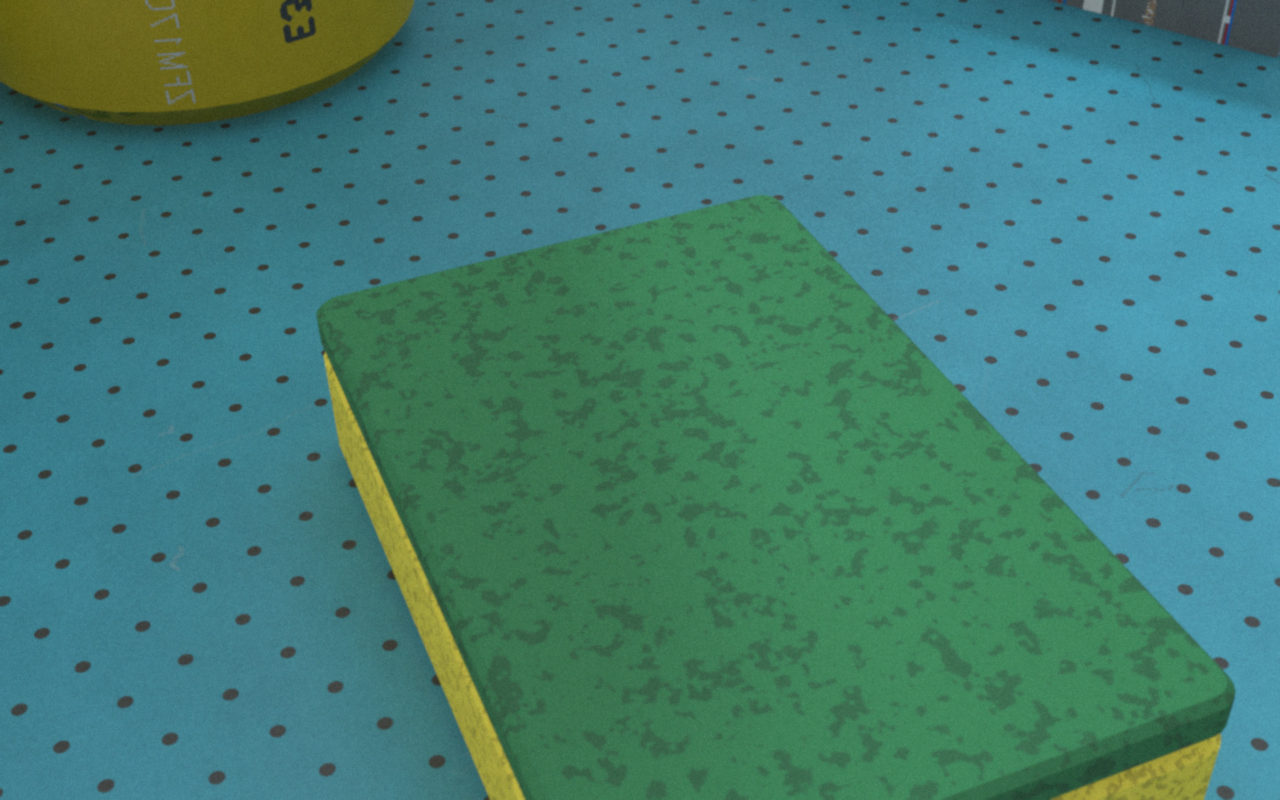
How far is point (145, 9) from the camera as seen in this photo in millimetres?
286

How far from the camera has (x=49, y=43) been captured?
29.4 cm

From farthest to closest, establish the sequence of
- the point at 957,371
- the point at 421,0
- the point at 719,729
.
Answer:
the point at 421,0
the point at 957,371
the point at 719,729

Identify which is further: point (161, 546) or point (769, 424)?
point (161, 546)

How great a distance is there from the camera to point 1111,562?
173 mm

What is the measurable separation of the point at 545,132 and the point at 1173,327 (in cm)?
11.9

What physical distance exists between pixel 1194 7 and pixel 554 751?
234 millimetres

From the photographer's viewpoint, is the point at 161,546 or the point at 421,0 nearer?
the point at 161,546

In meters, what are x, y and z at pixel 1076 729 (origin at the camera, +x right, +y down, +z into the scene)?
(0.042, 0.032, 0.155)

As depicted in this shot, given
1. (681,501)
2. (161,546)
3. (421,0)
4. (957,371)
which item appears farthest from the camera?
(421,0)

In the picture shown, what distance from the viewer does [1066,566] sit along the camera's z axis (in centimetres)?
17.3

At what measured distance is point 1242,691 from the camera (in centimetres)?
19.1

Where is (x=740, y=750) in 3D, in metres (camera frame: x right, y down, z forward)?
(0.010, 0.033, 0.154)

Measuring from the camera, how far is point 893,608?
0.169 meters

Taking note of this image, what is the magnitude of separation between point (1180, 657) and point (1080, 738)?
1.6 cm

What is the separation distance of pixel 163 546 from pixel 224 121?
0.389 ft

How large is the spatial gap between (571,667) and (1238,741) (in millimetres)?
79

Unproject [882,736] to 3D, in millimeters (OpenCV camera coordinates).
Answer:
(23, 32, 155)

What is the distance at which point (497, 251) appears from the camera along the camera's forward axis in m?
0.270

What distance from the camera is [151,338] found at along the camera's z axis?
25.2 centimetres

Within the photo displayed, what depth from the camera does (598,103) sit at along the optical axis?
0.310 m

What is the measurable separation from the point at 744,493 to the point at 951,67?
16.3cm
